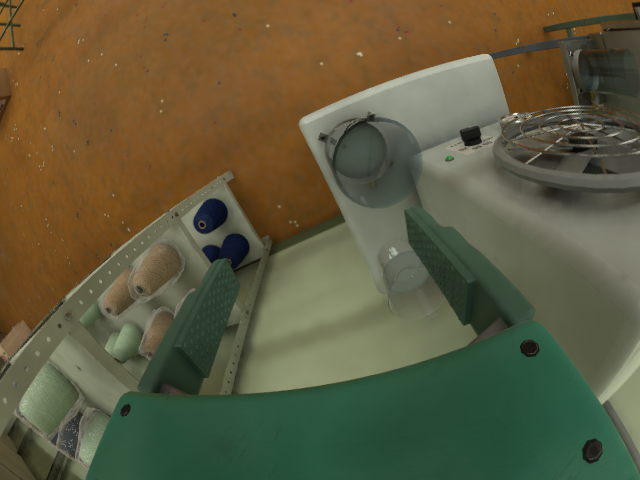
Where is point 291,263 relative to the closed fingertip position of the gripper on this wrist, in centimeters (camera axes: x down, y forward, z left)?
(9.6, 97.9, 12.3)

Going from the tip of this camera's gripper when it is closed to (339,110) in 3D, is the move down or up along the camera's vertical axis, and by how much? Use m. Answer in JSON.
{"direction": "up", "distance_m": 0.243}

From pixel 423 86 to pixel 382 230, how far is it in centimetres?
31.1

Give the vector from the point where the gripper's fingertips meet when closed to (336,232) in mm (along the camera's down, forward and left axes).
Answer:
(-41, 1038, -77)

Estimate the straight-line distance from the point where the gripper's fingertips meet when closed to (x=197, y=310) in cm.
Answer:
7.2

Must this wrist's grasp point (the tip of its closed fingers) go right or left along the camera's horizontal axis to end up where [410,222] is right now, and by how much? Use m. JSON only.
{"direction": "right", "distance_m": 0.049}

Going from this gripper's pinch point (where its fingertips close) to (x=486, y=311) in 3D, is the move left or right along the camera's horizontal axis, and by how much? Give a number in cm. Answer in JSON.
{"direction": "right", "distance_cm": 5.5}

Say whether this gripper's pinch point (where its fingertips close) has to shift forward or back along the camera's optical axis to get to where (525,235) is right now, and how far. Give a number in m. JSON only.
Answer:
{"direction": "forward", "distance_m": 0.031}

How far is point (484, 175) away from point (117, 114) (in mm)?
1681

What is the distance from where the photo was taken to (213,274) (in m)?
0.131

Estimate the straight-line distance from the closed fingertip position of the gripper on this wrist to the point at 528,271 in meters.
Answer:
0.204

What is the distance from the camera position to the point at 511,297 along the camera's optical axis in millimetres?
60

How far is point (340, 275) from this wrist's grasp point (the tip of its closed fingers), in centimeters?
74.5

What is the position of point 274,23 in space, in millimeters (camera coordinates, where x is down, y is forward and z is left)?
(-1023, 913, 215)

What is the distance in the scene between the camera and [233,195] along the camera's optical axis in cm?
116.5

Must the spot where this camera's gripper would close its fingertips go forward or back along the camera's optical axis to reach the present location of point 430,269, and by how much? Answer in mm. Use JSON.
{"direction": "back", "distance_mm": 33}

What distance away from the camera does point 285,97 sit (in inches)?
42.73

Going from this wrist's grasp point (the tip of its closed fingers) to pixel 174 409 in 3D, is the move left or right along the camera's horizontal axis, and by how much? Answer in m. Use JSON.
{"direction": "left", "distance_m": 0.032}

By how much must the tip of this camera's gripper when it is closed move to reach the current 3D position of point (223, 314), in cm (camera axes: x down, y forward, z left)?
(3.2, -2.3, 4.8)

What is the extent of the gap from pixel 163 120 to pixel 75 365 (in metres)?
1.218
